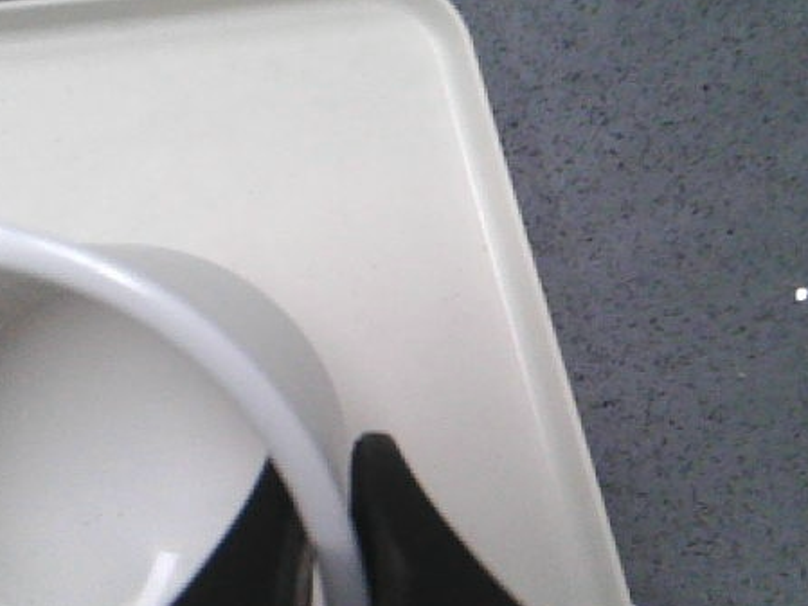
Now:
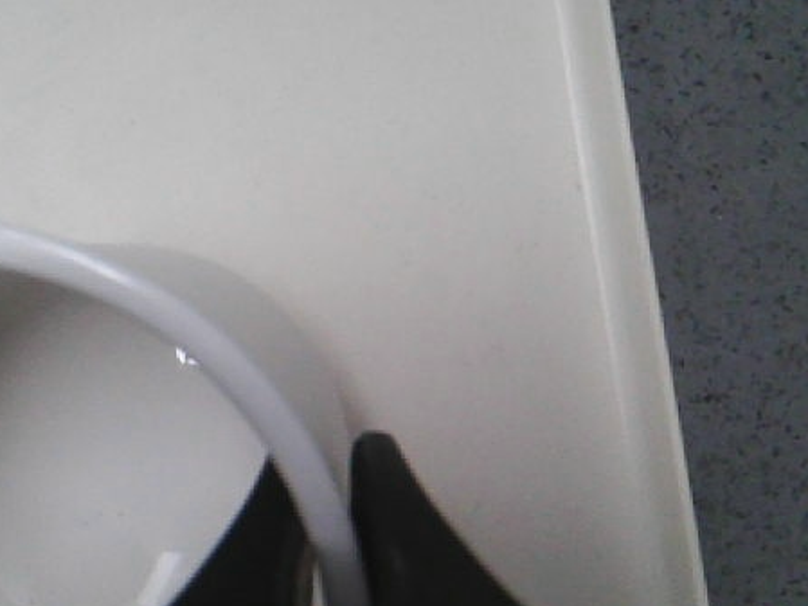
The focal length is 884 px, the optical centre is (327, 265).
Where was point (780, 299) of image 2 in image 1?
[652, 321]
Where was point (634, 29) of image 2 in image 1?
[514, 125]
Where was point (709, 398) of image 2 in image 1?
[606, 403]
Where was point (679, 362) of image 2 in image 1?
[579, 377]
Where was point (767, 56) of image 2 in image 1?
[619, 136]
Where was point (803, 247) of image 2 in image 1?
[665, 279]
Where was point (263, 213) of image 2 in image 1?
[243, 291]
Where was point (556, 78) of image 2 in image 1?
[459, 167]
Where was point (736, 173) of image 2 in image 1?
[606, 227]
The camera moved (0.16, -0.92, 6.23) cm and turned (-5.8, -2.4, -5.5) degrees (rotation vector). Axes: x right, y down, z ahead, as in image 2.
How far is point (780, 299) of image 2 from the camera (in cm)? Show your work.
Match in image 1: (652, 321)
Lens distortion: small
Without the rotation = (652, 321) rotated by (5.8, 2.4, 5.5) degrees = (691, 265)
Parallax in x = 691 - 780 = -89 px
Pixels from centre = 691 - 327 = 364 px
Depth = (focal length · move right - pixels from centre · move ahead) / parallax = (884 · 0.16 - 364 · 6.23) / (-89) = (141.44 - 2267.72) / (-89) = -2126.28 / (-89) = 23.9 cm
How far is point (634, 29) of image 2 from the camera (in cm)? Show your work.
Match in image 1: (514, 125)
Lens distortion: small
Without the rotation = (514, 125) rotated by (5.8, 2.4, 5.5) degrees = (575, 51)
Parallax in x = 575 - 634 = -59 px
Pixels from centre = 575 - 327 = 248 px
Depth = (focal length · move right - pixels from centre · move ahead) / parallax = (884 · 0.16 - 248 · 6.23) / (-59) = (141.44 - 1545.04) / (-59) = -1403.6 / (-59) = 23.8 cm
